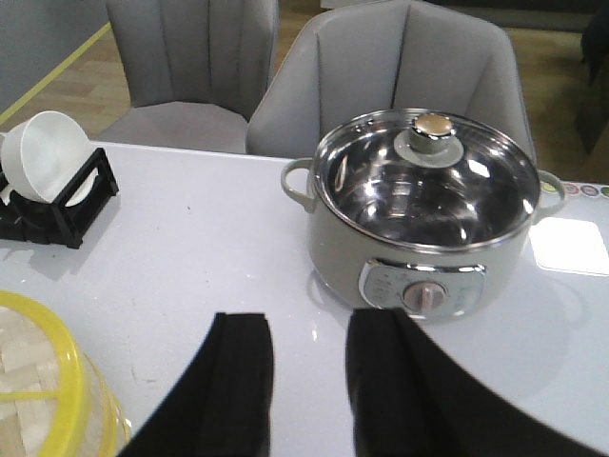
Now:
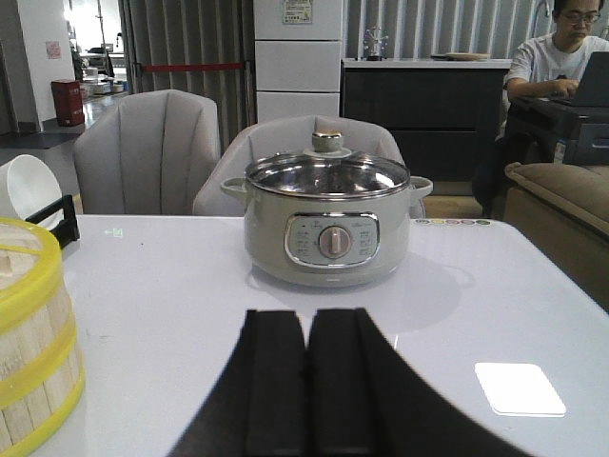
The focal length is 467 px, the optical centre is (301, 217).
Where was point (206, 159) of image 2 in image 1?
[261, 28]
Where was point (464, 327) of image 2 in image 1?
[571, 412]
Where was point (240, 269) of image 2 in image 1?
[301, 266]
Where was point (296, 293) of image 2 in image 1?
hidden
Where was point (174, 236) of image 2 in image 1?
[225, 194]
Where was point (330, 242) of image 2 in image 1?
[419, 299]
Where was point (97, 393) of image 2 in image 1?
out of view
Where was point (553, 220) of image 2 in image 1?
out of view
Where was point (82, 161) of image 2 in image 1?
[118, 20]
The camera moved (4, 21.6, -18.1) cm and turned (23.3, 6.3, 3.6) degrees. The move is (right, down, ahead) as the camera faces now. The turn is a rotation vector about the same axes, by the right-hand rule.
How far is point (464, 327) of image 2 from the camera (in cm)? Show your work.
Same point in image 1: (571, 412)
Lens distortion: small
Corrected for the turn = (571, 412) rotated by (-23.3, -6.3, -3.6) degrees = (594, 650)
Parallax in y = 650 − 327 = 323 px
Pixels from centre = 650 − 217 = 433 px
Depth = (focal length × move down − pixels from centre × move ahead) / parallax = (467 × 21.6 − 433 × (-18.1)) / 323 = (10087.2 − (-7837.3)) / 323 = 17924.5 / 323 = 55.5 cm
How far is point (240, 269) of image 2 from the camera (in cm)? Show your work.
Same point in image 1: (301, 266)
Lens distortion: small
Corrected for the turn = (301, 266) rotated by (-23.3, -6.3, -3.6) degrees = (255, 482)
Parallax in y = 482 − 269 = 213 px
Pixels from centre = 482 − 217 = 265 px
Depth = (focal length × move down − pixels from centre × move ahead) / parallax = (467 × 21.6 − 265 × (-18.1)) / 213 = (10087.2 − (-4796.5)) / 213 = 14883.7 / 213 = 69.9 cm
